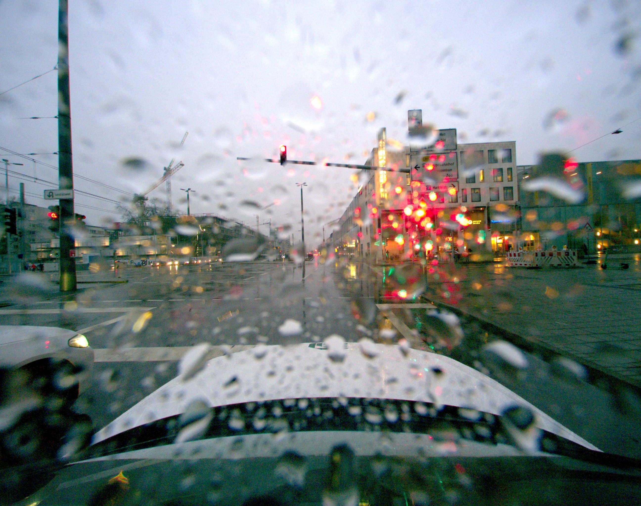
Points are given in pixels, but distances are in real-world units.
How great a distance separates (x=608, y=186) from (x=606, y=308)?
6640cm

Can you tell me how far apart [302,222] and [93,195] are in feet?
118

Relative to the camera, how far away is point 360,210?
60.6 meters

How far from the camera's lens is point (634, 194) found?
153 ft

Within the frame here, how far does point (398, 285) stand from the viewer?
1065 cm

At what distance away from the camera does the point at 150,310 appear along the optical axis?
6514 millimetres

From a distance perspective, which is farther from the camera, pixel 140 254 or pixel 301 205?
pixel 140 254

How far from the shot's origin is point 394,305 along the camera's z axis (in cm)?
677

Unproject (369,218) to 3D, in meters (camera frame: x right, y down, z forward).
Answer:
(9.46, -6.99, 50.97)

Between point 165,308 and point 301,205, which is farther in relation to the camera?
point 301,205

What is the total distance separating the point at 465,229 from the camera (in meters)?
44.5

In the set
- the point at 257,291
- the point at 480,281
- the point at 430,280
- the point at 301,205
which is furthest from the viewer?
the point at 301,205

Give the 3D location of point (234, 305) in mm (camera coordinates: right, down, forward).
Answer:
(-2693, 1574, 7163)

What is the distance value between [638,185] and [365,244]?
53656mm

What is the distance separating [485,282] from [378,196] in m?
5.77

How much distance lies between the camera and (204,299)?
8.05 metres

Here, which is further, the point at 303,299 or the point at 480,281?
the point at 480,281

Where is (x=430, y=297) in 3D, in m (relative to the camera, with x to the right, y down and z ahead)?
(3.37, 1.45, 7.64)

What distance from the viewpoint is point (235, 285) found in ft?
37.2

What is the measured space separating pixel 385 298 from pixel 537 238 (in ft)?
45.6

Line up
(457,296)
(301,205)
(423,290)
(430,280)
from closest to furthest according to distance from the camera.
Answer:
(457,296) → (423,290) → (430,280) → (301,205)

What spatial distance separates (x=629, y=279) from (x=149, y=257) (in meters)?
82.7

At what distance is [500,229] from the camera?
47.5 meters
